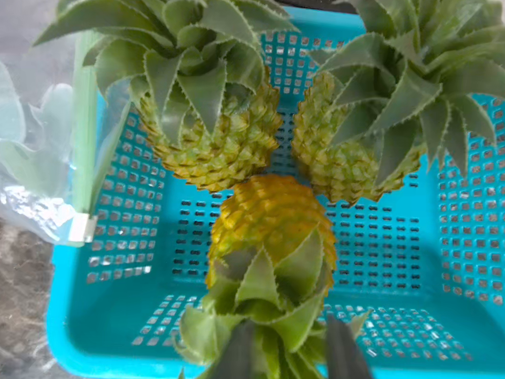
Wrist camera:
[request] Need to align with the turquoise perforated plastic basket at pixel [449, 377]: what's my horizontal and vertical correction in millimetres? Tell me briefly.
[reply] I'd say 110 millimetres to the right and 135 millimetres down.
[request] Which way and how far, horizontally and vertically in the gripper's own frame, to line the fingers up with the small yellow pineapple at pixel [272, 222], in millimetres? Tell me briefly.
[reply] Move 12 millimetres to the left and 37 millimetres down.
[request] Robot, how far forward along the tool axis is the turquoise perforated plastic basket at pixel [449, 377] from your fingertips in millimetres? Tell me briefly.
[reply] 71 millimetres forward.
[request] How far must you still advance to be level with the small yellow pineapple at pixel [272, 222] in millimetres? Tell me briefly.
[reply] Estimated 103 millimetres.
